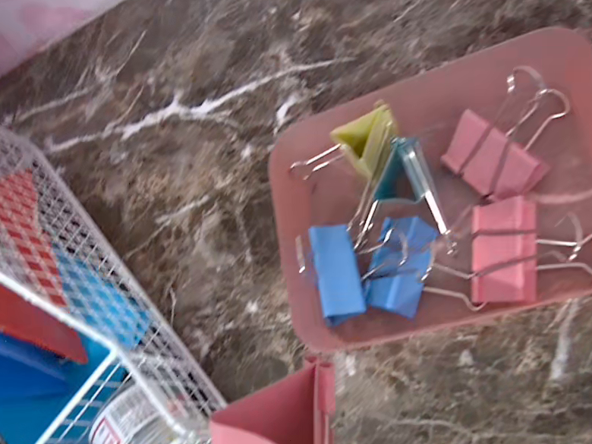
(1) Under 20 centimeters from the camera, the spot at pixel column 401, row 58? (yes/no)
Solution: No
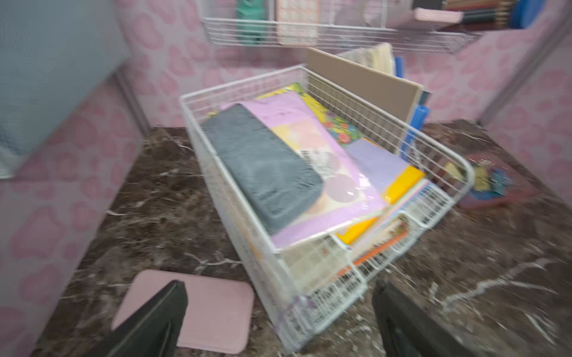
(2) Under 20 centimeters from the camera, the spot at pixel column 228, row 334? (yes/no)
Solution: No
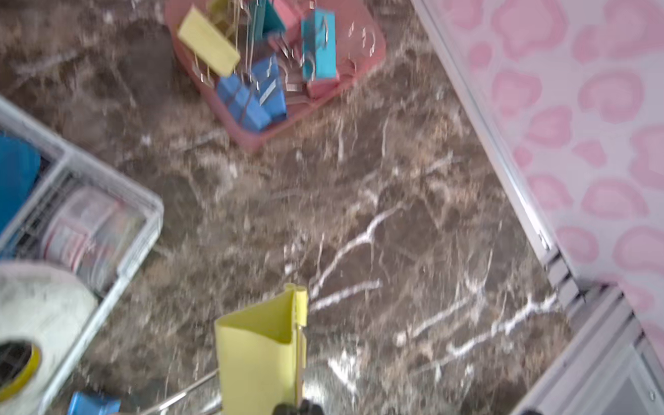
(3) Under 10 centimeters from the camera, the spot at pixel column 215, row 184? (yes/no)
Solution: No
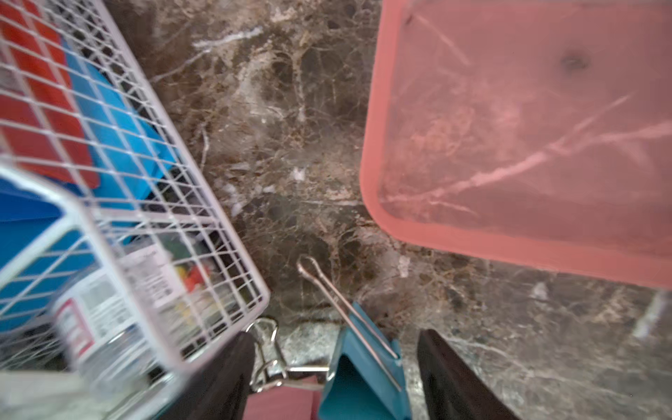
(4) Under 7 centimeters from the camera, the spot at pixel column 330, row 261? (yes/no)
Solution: No
